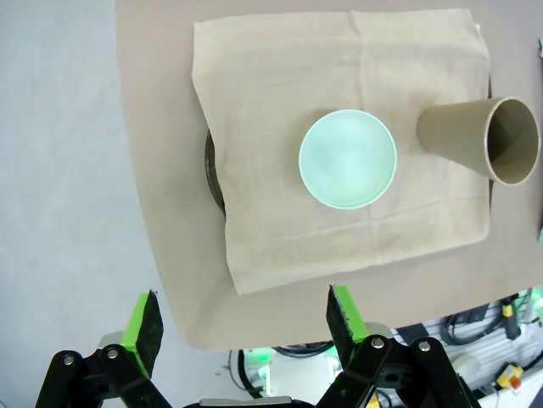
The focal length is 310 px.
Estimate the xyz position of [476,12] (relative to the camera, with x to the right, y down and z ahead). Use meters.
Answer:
(0.319, -0.302, 0.326)

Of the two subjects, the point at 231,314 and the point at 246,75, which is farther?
the point at 231,314

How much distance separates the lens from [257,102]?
1.212 ft

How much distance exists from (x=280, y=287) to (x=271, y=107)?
25.7 cm

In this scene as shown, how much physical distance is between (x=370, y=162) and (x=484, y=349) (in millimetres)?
787

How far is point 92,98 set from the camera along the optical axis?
3.924 feet

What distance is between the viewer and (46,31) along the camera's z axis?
3.518 ft

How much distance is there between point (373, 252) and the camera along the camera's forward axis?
1.349 feet

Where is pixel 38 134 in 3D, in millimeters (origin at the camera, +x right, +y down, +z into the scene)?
(-1180, -378, 1231)

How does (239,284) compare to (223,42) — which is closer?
(223,42)

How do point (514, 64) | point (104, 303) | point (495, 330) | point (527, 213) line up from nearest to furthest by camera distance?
point (514, 64)
point (527, 213)
point (495, 330)
point (104, 303)

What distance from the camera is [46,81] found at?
45.54 inches

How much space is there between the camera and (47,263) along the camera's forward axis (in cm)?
142.3

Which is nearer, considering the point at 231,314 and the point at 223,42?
the point at 223,42

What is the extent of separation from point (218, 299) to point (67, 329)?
1.744 m

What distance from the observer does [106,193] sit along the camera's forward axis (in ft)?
4.346

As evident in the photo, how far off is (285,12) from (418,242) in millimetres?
364

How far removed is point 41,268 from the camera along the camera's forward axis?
1.432 metres

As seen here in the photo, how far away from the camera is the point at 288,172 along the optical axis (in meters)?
0.394

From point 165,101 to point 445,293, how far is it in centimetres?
53.4

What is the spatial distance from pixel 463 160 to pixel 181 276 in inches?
15.97

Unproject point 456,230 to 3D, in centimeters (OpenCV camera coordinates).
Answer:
(28.3, 3.3, 40.7)

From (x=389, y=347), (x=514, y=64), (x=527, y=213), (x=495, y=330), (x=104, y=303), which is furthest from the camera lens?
(x=104, y=303)
